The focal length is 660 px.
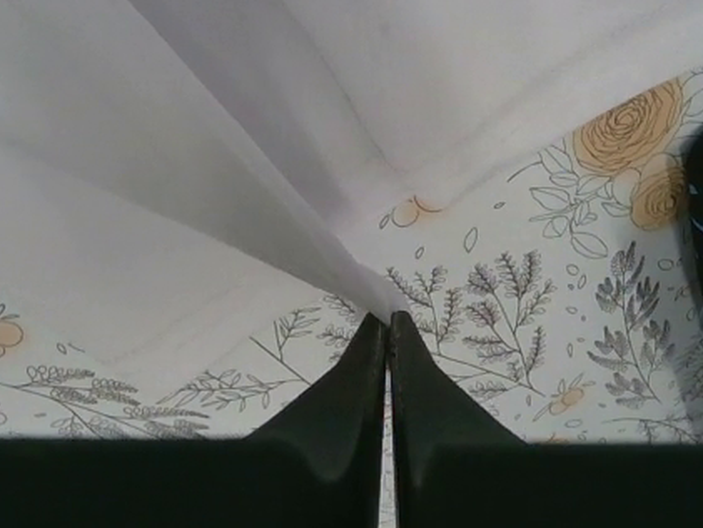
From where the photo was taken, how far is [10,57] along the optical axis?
14.7 cm

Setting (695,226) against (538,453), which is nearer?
(538,453)

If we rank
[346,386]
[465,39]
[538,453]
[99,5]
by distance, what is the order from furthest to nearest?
[465,39] → [99,5] → [346,386] → [538,453]

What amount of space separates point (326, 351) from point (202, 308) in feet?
0.158

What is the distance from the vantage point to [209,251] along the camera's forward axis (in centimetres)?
19.2

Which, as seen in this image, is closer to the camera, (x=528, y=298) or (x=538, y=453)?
(x=538, y=453)

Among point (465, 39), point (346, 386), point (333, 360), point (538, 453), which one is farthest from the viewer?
point (333, 360)

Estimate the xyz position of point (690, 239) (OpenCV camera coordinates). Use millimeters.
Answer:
(128, -9, 239)

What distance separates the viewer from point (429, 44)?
167mm

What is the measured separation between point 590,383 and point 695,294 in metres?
0.058

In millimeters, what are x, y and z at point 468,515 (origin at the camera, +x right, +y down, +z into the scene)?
(6, 12, 32)

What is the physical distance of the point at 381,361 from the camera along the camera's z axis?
0.111 m

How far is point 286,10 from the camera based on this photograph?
0.502ft

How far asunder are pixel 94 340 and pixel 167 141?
7.2 cm

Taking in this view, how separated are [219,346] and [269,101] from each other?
87 millimetres

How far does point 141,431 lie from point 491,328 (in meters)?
0.130

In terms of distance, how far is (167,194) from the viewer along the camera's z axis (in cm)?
17.7

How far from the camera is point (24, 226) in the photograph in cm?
17.4

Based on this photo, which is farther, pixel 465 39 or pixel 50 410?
pixel 50 410

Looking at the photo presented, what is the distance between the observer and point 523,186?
204mm

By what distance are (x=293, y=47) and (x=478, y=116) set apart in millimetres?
57

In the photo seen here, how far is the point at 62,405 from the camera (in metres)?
0.218

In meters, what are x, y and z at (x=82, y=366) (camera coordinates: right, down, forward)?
(-0.083, 0.032, 0.209)
